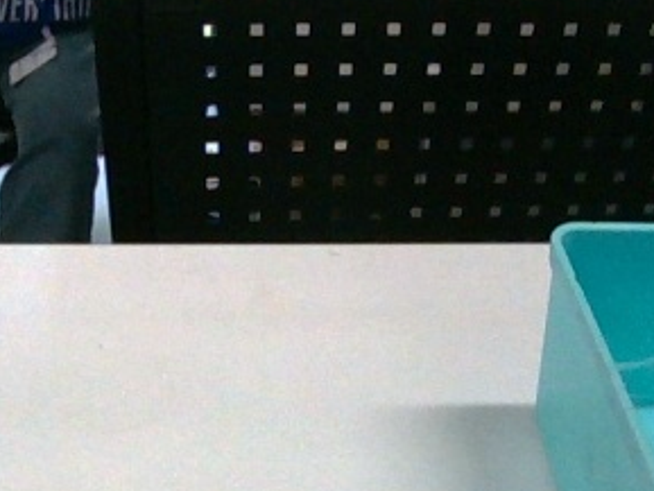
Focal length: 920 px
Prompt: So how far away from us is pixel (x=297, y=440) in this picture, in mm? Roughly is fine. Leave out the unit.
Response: 428

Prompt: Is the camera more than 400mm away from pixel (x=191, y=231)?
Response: yes

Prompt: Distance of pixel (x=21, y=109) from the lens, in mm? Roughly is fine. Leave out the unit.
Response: 1135

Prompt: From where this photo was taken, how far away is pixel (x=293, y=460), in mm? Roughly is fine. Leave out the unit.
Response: 418

